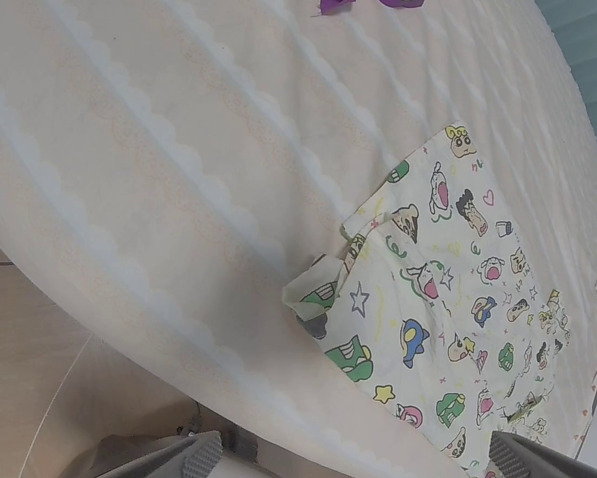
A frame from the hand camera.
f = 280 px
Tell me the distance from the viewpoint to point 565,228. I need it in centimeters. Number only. 46.1
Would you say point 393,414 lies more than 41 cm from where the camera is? No
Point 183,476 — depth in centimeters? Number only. 6.3
